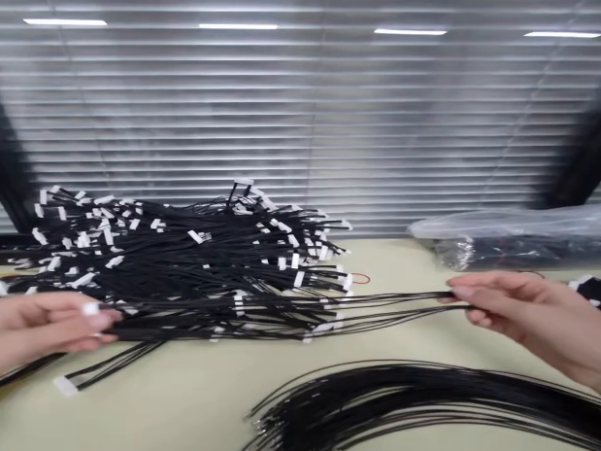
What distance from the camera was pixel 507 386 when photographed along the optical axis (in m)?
0.268

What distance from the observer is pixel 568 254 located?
1.650ft

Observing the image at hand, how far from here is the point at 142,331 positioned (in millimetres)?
295

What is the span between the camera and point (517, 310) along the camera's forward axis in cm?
23.1

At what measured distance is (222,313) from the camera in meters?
0.338

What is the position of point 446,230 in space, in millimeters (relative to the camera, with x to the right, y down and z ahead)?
(227, 16, 531)

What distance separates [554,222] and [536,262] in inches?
3.41

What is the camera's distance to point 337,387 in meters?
0.245

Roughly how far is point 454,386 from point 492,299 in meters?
0.113

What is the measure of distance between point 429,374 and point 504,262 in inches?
12.19

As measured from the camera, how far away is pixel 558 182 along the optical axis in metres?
0.684

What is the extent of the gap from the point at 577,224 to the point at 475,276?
36.2 cm

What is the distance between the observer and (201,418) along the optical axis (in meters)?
0.199

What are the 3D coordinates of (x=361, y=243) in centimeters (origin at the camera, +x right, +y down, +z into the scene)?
(10.9, 5.0, 59.5)

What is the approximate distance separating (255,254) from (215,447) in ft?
0.968

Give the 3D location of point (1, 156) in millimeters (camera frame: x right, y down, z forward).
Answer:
(-503, -155, 484)

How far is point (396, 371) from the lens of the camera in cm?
27.2
